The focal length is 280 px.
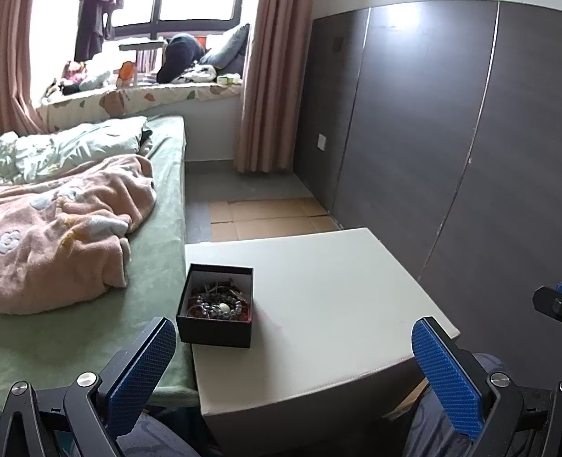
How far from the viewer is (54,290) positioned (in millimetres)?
352

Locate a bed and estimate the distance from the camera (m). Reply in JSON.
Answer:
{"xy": [151, 265], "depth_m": 0.504}

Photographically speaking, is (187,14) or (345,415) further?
(187,14)

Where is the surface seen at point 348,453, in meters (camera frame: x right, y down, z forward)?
(0.168, 0.581, 0.548)

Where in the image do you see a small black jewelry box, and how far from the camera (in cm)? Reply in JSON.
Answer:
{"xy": [215, 326], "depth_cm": 35.1}

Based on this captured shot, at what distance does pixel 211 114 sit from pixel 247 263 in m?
1.554

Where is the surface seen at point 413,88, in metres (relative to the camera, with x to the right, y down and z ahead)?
(0.490, -0.528, 0.880)

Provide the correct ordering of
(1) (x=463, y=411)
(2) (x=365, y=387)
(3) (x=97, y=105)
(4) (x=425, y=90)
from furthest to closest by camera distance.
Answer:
(3) (x=97, y=105) > (4) (x=425, y=90) > (2) (x=365, y=387) > (1) (x=463, y=411)

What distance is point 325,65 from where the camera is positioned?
1489 mm

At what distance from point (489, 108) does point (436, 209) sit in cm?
39.2

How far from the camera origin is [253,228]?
1.450 m

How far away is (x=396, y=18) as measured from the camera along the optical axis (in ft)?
2.850

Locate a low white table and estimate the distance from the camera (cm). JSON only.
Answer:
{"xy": [327, 298], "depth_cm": 48.2}

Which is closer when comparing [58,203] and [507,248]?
[58,203]

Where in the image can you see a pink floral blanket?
(29, 234)

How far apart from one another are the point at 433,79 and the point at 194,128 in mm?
1523

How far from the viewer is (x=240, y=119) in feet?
5.771

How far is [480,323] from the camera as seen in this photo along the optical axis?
0.680 meters

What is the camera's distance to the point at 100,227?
45.7cm

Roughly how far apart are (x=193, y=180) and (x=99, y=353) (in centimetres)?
165.4

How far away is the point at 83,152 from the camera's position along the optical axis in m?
0.802
